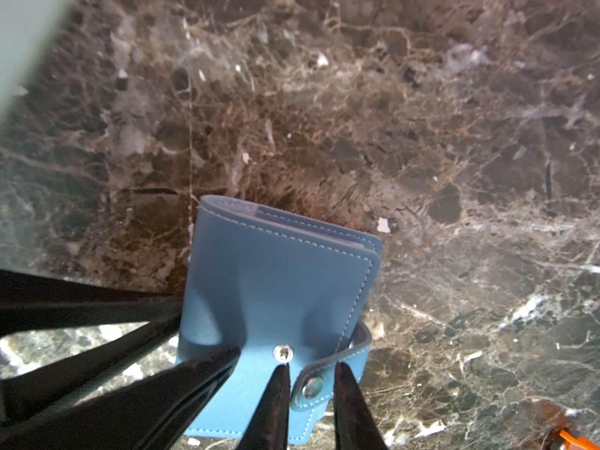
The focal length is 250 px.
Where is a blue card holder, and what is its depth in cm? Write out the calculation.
Pixel: (284, 270)
Opposite edges: (182, 313), (370, 337)
Span in the image = √((370 − 182)² + (337 − 313)²) = 190 px
True span ≈ 8.1 cm
Distance = focal length × true span / span in the image = 250 × 8.1 / 190 = 10.7 cm
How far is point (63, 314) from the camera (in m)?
0.075
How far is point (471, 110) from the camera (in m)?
0.105
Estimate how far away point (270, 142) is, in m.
0.102
